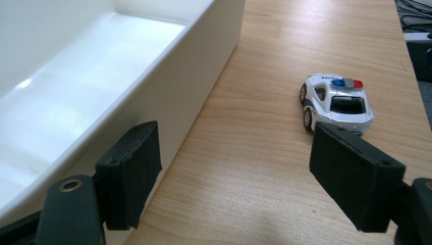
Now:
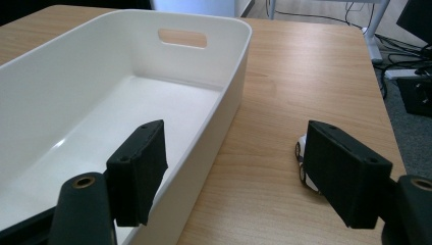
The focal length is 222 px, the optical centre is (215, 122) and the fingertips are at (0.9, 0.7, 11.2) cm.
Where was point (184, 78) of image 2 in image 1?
[173, 15]
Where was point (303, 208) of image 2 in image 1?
[304, 156]
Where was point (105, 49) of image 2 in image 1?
out of view
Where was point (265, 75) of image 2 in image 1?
[268, 14]
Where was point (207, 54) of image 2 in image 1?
out of view
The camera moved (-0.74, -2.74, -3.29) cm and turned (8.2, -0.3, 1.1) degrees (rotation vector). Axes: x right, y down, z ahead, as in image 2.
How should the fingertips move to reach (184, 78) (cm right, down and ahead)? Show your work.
Same point in image 1: (173, 15)
Lens distortion: small
With the camera's turn undone = (173, 15) rotated by (-8.2, 0.3, -1.1) degrees = (175, 53)
Parallax in y = 53 - 78 = -25 px
Pixels from centre = 53 - 122 = -69 px
Depth = (focal length · move down - pixels from centre · move ahead) / parallax = (222 · (-2.74) - (-69) · (-3.29)) / (-25) = (-608.28 - 227.01) / (-25) = -835.29 / (-25) = 33.4 cm
Right of the camera = (x - centre x) · depth / focal length = (184 - 215) · 33.4 / 222 = -4.7 cm
Down from the camera = (y - centre y) · depth / focal length = (78 - 122) · 33.4 / 222 = -6.6 cm
Offset = (right, down, depth) - fingertips = (-4.7, -6.6, 33.4) - (0.9, 0.7, 11.2) = (-5.6, -7.3, 22.2) cm
Between the fingers? no
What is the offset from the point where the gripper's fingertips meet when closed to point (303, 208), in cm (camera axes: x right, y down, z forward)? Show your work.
Same point in image 1: (304, 156)
Lens distortion: small
With the camera's turn undone = (304, 156) rotated by (-8.2, 0.3, -1.1) degrees = (309, 188)
Parallax in y = 188 - 208 = -20 px
Pixels from centre = 188 - 122 = 66 px
Depth = (focal length · move down - pixels from centre · move ahead) / parallax = (222 · (-2.74) - 66 · (-3.29)) / (-20) = (-608.28 - (-217.14)) / (-20) = -391.14 / (-20) = 19.6 cm
Right of the camera = (x - centre x) · depth / focal length = (303 - 215) · 19.6 / 222 = 7.8 cm
Down from the camera = (y - centre y) · depth / focal length = (208 - 122) · 19.6 / 222 = 7.6 cm
Offset = (right, down, depth) - fingertips = (7.8, 7.6, 19.6) - (0.9, 0.7, 11.2) = (6.9, 6.9, 8.4) cm
Between the fingers? no
